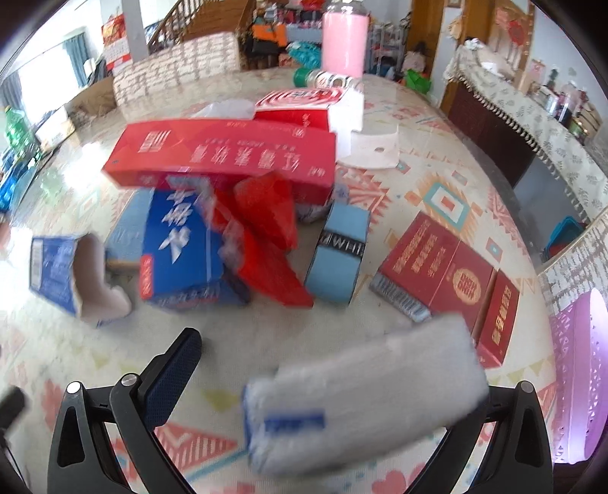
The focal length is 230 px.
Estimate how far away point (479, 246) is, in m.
0.146
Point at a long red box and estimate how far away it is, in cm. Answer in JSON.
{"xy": [161, 153], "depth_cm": 9.9}
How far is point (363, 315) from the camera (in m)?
0.121
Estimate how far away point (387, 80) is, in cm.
37.9
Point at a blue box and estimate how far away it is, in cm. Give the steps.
Location: (332, 275)
Opposite edges: (317, 245), (361, 259)
Span in pixels = sqrt((361 - 317)^2 + (259 - 245)^2) = 46 px
Actual span: about 2.5 cm
Depth = focal length * actual span / span in pixels = 230 * 2.5 / 46 = 12.5 cm
